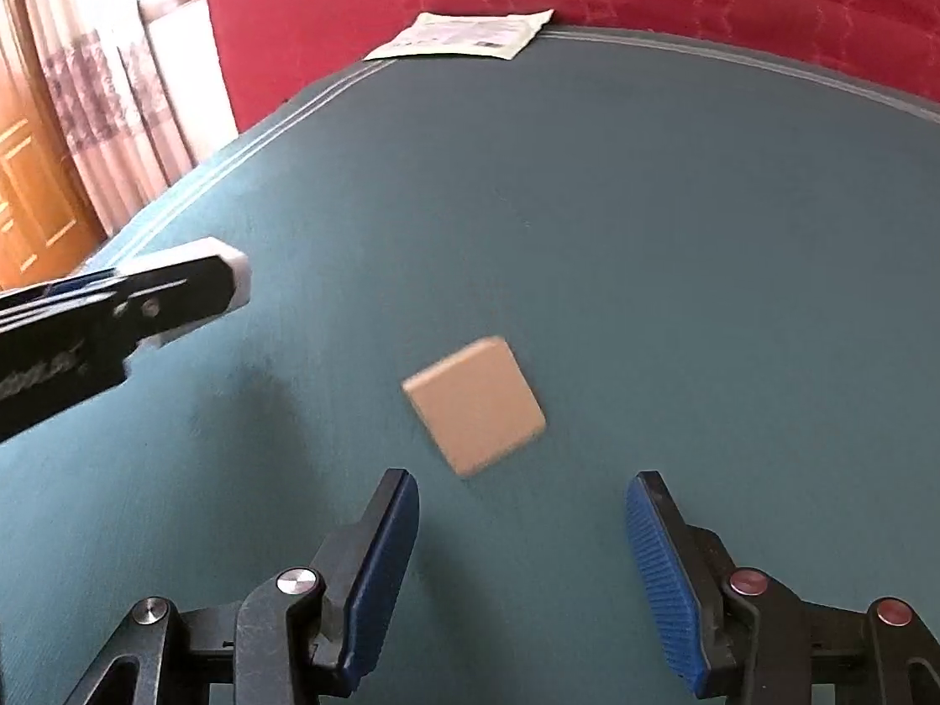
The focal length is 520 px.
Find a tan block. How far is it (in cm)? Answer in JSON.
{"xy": [477, 405], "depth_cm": 13.8}
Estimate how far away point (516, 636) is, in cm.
10.9
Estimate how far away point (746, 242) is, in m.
0.191
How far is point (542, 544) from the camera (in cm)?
12.4
